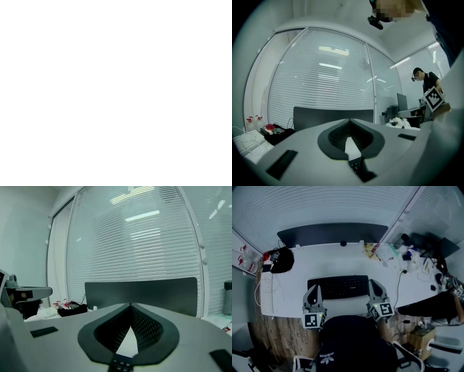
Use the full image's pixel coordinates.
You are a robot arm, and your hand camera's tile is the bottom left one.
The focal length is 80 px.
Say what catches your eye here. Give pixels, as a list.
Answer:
- keyboard (119, 370)

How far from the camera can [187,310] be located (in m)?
0.339

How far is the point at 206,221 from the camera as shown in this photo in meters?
0.230

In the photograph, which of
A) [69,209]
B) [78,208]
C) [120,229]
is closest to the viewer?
[120,229]

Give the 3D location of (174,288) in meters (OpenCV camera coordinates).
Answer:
(0.296, 0.058, 0.364)

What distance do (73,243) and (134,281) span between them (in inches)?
31.32

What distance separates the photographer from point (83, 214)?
771mm

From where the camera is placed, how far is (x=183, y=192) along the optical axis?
0.249 meters

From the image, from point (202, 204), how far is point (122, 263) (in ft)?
2.229

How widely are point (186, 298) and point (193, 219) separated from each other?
0.455 metres

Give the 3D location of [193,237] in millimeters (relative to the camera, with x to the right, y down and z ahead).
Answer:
(422, -217, 299)

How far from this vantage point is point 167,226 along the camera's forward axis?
37.0 centimetres

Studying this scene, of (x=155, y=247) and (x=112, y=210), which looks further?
(x=112, y=210)

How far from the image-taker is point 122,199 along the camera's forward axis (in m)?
0.514

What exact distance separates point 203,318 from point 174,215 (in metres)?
0.641

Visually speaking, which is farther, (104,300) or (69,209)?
(69,209)

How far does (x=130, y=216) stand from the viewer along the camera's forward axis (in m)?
0.491

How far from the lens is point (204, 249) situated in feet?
0.892
